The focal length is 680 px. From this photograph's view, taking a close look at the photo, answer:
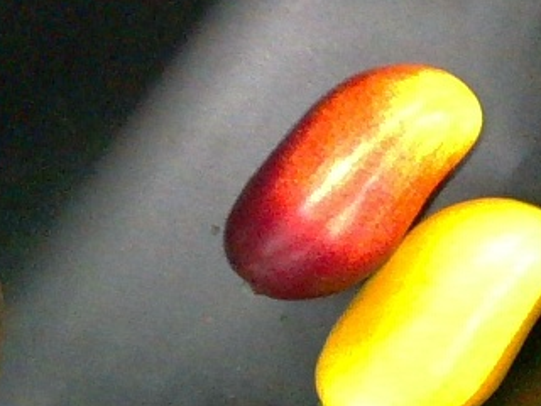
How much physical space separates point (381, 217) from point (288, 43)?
9.6cm

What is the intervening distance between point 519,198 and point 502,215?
1.53 inches

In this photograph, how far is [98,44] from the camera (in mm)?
316

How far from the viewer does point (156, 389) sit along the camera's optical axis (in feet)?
1.090

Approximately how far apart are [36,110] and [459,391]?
0.228 metres

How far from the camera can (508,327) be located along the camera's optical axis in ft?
0.857

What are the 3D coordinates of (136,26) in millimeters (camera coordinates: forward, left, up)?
(313, 64, 84)

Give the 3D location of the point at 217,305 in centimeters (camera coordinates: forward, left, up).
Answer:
(32.4, 2.6, -4.8)

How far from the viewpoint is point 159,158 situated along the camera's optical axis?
319 mm

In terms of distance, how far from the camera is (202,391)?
0.330 metres

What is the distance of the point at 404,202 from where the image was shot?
26.2cm

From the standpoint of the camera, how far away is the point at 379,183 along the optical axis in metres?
0.257

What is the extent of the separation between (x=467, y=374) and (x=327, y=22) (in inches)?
6.22

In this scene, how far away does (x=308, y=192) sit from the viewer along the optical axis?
258mm

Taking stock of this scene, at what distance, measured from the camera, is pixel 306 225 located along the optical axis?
0.851 ft

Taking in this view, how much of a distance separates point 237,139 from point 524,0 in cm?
13.9

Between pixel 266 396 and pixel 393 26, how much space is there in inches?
7.13

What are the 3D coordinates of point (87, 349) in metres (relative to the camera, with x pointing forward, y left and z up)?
(0.334, 0.091, -0.072)
